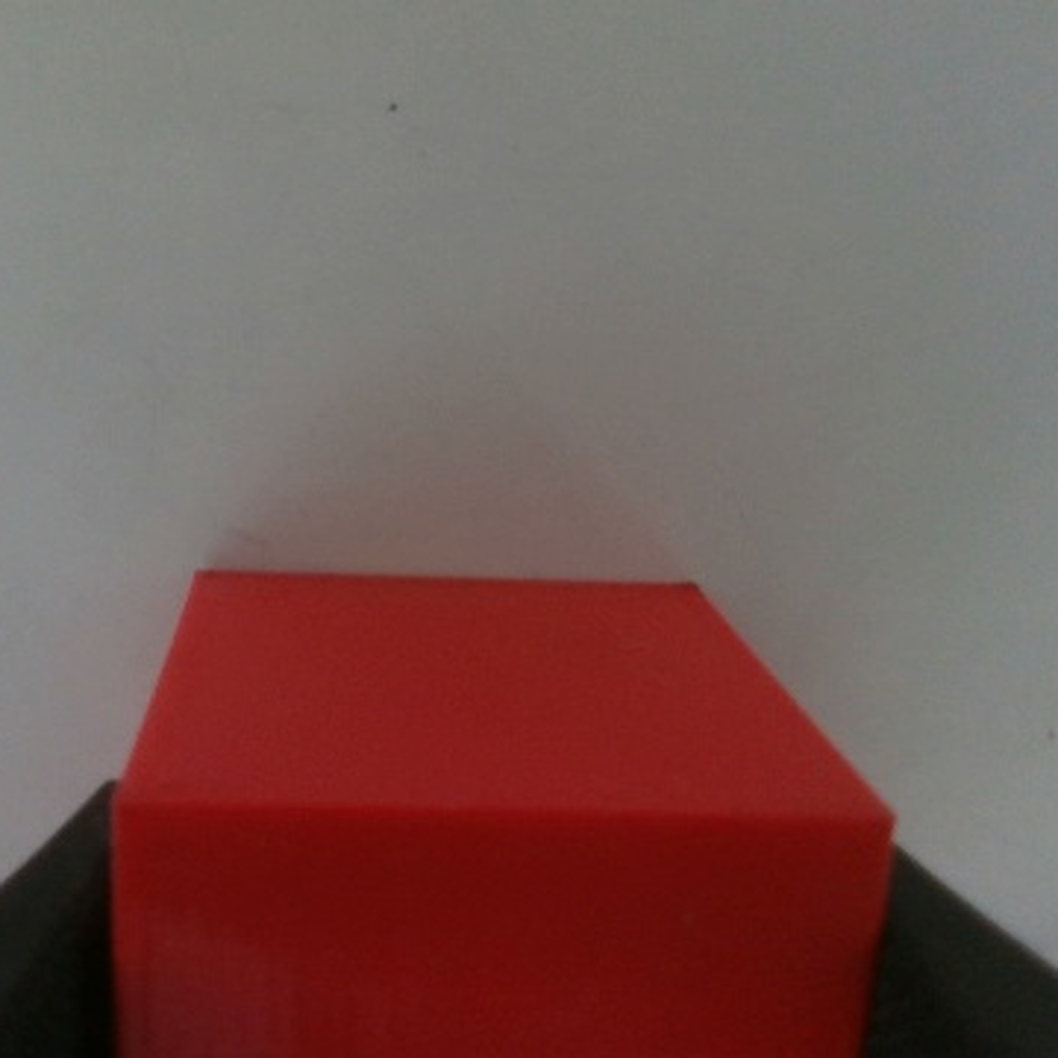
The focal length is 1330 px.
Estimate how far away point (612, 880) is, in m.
0.089
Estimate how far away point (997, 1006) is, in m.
0.081
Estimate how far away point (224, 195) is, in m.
0.121
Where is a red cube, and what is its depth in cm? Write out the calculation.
Position in the image: (489, 809)
Edges: (113, 814), (889, 814)
Apparent size = 889 - 113 = 776 px
Physical size ≈ 5.3 cm
Depth = focal length · physical size / apparent size = 1330 · 5.3 / 776 = 9.1 cm
